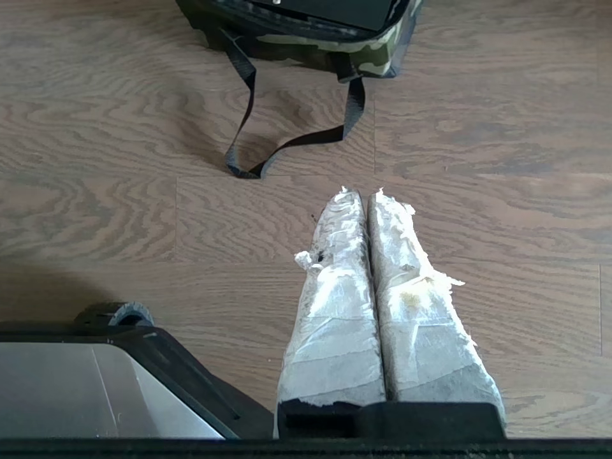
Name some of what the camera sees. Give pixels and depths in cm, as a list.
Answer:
- strap (275, 150): 59.5 cm

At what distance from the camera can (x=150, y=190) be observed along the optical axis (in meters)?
0.63

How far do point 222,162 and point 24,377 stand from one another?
1.172ft

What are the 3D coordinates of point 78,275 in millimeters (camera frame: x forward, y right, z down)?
(641, -346, 70)

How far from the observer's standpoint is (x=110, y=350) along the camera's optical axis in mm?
369

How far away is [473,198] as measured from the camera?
1.870ft

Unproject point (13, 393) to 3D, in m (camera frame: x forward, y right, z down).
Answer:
(0.380, -0.264, 0.148)

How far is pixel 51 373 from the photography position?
0.38 m

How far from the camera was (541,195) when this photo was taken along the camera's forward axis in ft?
1.84

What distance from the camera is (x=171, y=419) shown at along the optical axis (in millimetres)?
361

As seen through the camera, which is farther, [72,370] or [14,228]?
[14,228]

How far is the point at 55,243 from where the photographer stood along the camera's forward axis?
64.8 centimetres

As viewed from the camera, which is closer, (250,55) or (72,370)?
(72,370)

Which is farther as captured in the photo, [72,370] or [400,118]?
[400,118]

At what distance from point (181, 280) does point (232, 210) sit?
0.13 meters

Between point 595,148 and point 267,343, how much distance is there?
0.55 meters

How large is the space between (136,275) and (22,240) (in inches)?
7.59

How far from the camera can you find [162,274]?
62.3cm
